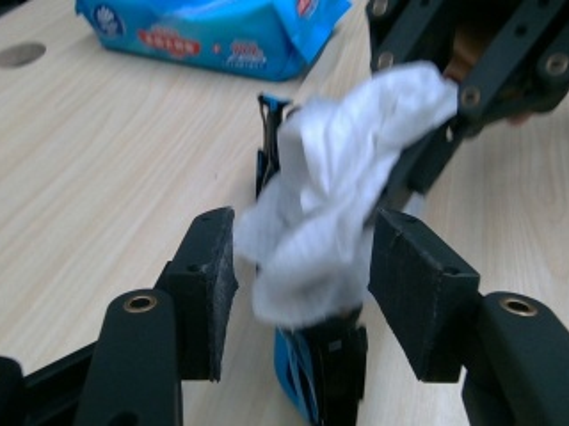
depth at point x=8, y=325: 18.3 centimetres.
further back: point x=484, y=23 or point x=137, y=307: Point x=484, y=23.
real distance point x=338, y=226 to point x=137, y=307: 4.6 centimetres.
